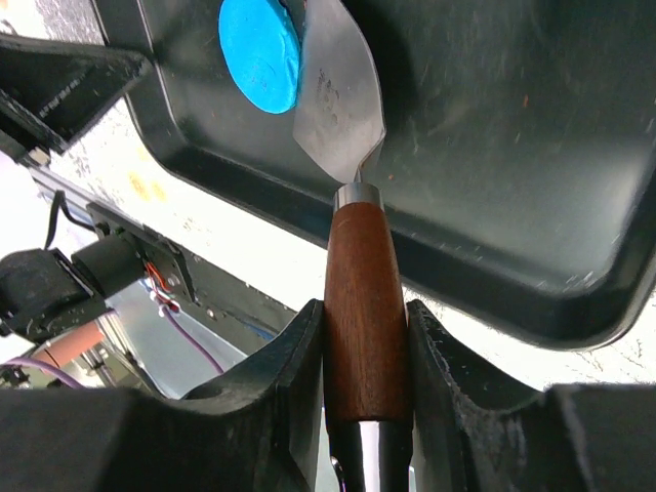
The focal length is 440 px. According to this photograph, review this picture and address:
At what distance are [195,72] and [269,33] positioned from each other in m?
0.093

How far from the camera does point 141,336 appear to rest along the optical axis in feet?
2.720

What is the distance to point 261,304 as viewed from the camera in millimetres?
420

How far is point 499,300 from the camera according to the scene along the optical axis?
21.6 centimetres

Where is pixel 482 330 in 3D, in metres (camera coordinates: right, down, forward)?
(0.088, 0.048, 0.244)

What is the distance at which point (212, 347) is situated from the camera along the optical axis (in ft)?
1.916

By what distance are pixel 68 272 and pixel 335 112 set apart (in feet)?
1.292

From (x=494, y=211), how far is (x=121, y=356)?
1083mm

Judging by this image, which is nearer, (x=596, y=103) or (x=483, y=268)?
(x=596, y=103)

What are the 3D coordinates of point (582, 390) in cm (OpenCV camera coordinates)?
(2.0, 1.1, 3.2)

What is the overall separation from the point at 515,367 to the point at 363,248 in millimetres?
152

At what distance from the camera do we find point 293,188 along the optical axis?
29.3 cm

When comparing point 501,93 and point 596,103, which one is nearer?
point 596,103

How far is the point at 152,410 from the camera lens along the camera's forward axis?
35mm

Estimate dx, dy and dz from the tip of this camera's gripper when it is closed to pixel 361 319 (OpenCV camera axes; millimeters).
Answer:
(-4, 0, -25)

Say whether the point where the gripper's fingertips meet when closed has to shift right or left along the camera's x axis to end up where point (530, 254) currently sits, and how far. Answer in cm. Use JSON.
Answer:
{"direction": "right", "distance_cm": 8.1}

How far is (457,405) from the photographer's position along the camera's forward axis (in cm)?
5.9

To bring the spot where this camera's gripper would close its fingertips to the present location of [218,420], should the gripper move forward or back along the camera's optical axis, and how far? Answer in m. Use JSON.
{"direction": "back", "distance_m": 0.102}

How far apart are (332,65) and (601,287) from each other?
0.523 ft

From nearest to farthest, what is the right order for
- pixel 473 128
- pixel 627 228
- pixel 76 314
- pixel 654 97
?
pixel 654 97 → pixel 627 228 → pixel 473 128 → pixel 76 314

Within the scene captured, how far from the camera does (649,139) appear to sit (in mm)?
143

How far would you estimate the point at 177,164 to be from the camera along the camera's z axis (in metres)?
0.352

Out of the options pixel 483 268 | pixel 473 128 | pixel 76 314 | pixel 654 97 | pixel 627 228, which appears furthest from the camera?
pixel 76 314

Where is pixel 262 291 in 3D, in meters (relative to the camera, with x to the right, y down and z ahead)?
(-0.057, 0.041, 0.405)

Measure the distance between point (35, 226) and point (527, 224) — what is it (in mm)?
802

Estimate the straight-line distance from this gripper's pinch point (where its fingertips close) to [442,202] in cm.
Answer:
9.2

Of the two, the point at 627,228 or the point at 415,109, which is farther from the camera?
the point at 415,109
